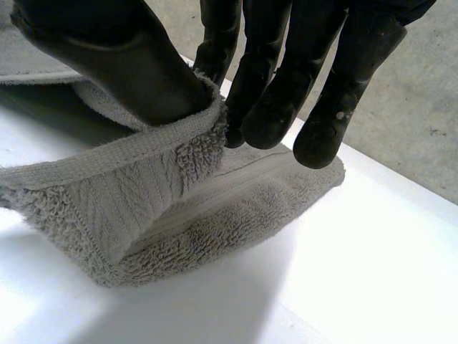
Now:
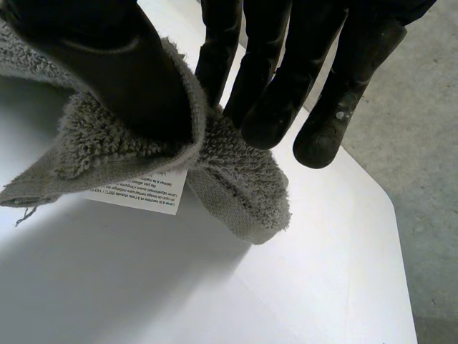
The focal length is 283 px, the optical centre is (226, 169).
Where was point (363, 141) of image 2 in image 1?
[454, 178]
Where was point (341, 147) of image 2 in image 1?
[428, 190]
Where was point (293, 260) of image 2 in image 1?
out of view
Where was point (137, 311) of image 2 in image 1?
out of view
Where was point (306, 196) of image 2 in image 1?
[442, 264]
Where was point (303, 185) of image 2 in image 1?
[429, 249]
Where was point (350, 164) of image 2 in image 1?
[450, 208]
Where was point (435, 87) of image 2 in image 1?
out of view
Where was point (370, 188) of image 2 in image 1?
out of view
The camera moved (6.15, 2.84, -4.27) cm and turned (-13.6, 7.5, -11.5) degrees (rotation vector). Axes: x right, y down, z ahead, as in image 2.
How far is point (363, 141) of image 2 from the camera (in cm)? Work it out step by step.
Same point in image 1: (454, 178)
Lens distortion: small
With the camera's turn undone = (454, 178) rotated by (13.6, -7.5, 11.5) degrees = (400, 151)
Parallax in x = 400 − 363 = 37 px
Pixels from centre = 400 − 226 = 174 px
Depth = (focal length × move right − pixels from centre × move ahead) ÷ parallax = (283 × 6.15 − 174 × (-4.27)) ÷ 37 = (1740.45 − (-742.98)) ÷ 37 = 2483.43 ÷ 37 = 67.1 cm
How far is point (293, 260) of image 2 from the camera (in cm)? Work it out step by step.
Same point in image 1: out of view, so can't triangulate
Depth by eye ≈ 28.7 cm
